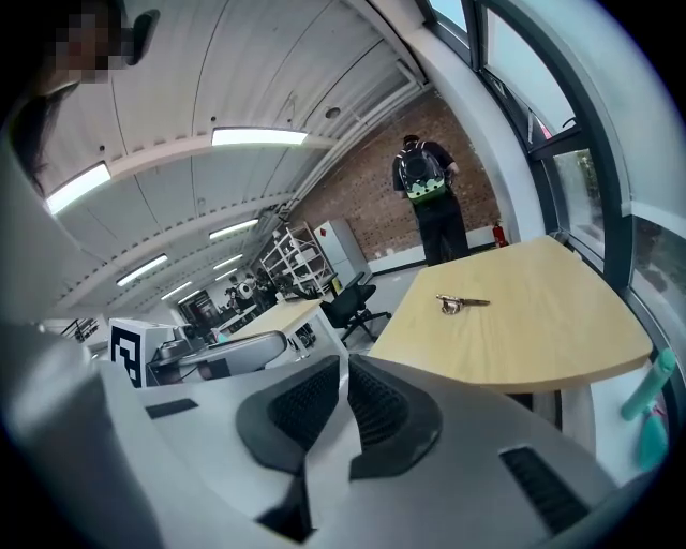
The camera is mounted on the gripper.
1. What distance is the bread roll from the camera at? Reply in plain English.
There isn't a bread roll in this view.
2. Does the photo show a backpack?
yes
